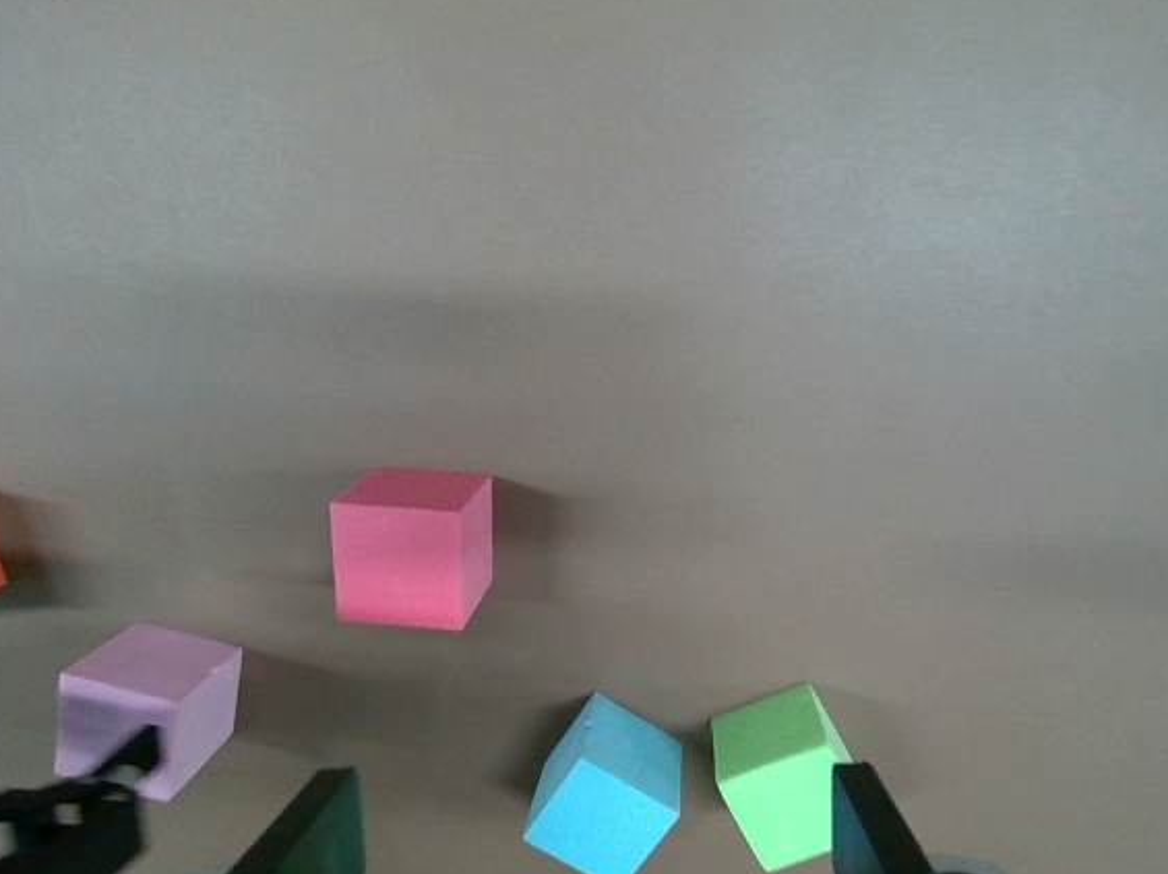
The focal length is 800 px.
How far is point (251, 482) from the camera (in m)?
0.418
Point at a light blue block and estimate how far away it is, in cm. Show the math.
Location: (612, 779)
Endpoints: (567, 864), (651, 726)
Apparent size = √((651 - 567)² + (864 - 726)²) = 162 px
True size ≈ 8.1 cm
Distance from the camera = focal length · true size / apparent size = 800 · 8.1 / 162 = 40.0 cm
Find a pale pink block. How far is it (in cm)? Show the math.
Location: (166, 678)
Endpoints: (61, 690), (232, 730)
Apparent size = √((232 - 61)² + (730 - 690)²) = 176 px
True size ≈ 8.7 cm
Distance from the camera = focal length · true size / apparent size = 800 · 8.7 / 176 = 39.5 cm
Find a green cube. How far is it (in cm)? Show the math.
Location: (778, 744)
Endpoints: (756, 703), (818, 856)
Apparent size = √((818 - 756)² + (856 - 703)²) = 165 px
True size ≈ 8.0 cm
Distance from the camera = focal length · true size / apparent size = 800 · 8.0 / 165 = 38.8 cm
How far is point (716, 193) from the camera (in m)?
0.368
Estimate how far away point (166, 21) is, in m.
0.357
